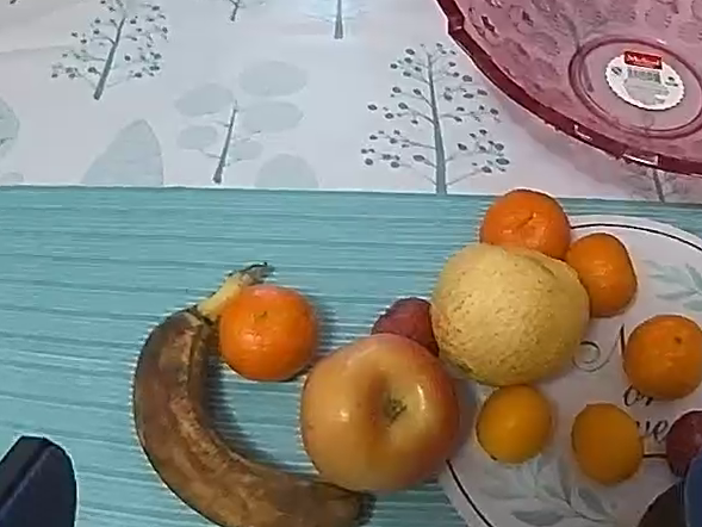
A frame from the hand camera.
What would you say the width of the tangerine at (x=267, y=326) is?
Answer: 4.5 centimetres
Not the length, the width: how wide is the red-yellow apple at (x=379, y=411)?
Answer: My estimate is 6.4 centimetres.
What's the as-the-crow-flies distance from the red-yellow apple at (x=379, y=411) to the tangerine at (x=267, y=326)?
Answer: Around 7.0 centimetres.
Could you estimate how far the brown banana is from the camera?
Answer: Somewhere near 28.1 centimetres.
